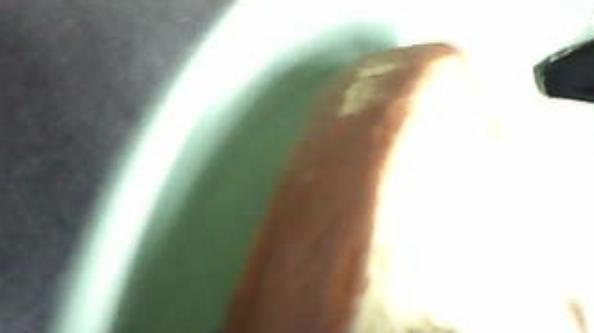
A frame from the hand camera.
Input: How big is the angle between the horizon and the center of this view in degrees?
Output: 55 degrees
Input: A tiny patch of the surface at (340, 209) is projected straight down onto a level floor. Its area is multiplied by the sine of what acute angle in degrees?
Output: 32 degrees
